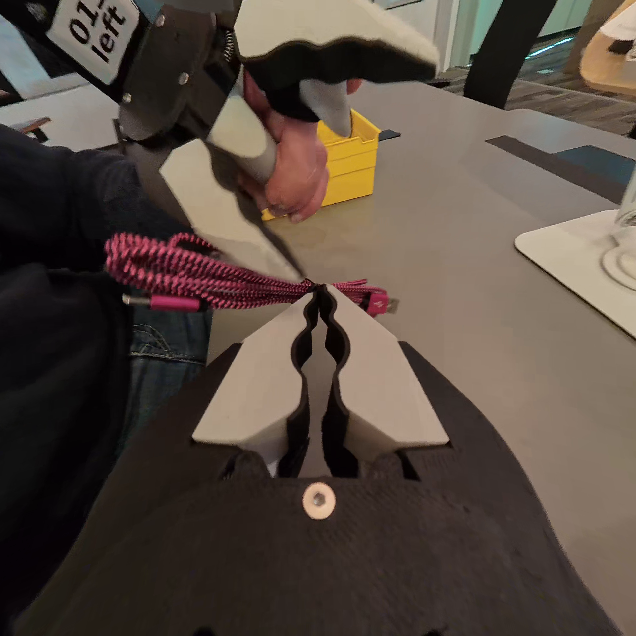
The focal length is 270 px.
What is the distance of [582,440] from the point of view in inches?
7.84

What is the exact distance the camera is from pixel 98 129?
379.6 centimetres

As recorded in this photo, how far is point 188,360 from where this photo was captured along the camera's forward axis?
35.5 centimetres

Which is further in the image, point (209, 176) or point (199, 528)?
point (209, 176)

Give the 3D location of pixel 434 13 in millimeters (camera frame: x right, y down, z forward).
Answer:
(1618, -4245, 3719)

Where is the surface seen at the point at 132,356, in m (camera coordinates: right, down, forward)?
(-0.223, 0.047, 0.321)

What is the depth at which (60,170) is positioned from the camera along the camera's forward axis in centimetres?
29.5

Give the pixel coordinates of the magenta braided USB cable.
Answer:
[192,275]

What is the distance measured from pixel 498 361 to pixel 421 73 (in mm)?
241

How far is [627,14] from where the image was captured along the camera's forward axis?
228mm

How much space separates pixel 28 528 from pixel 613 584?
40.7 centimetres

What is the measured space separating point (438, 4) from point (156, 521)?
5872 millimetres

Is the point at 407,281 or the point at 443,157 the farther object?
the point at 443,157

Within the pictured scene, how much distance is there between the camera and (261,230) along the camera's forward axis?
10.5 cm

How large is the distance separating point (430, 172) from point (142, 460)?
0.623 meters

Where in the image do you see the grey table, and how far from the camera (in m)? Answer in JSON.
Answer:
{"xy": [447, 309], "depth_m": 0.299}

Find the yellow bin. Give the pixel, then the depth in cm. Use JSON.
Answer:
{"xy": [347, 172], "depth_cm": 45.7}

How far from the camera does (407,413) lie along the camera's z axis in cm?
7.1

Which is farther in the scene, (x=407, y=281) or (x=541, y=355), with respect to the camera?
(x=407, y=281)

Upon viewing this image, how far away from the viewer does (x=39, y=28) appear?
0.356 ft
